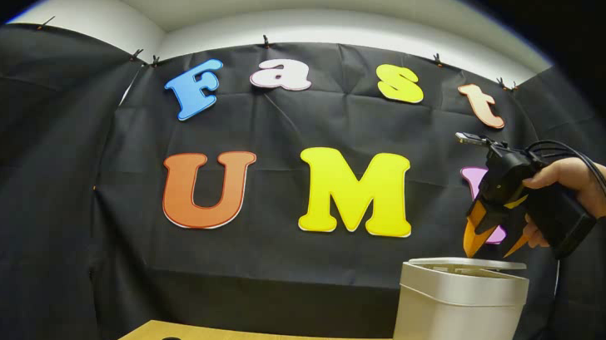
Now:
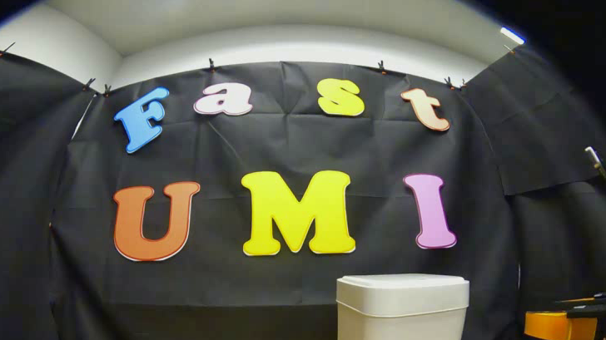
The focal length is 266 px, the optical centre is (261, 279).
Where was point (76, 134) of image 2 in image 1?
[123, 101]
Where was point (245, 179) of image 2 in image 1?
[305, 154]
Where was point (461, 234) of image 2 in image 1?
[511, 232]
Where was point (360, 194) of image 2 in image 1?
[418, 181]
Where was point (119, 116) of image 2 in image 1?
[170, 85]
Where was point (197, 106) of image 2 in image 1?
[254, 79]
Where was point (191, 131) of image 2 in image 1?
[247, 103]
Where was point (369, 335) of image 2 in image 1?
[437, 321]
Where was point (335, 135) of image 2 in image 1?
[395, 120]
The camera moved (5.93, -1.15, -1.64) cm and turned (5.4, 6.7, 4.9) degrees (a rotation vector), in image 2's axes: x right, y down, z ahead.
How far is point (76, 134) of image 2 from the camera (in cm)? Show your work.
Same point in image 1: (123, 101)
Lens distortion: too large to triangulate
Depth by eye ≈ 69.7 cm
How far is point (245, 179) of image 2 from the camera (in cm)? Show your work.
Same point in image 1: (305, 154)
Lens distortion: too large to triangulate
Depth by eye ≈ 75.4 cm
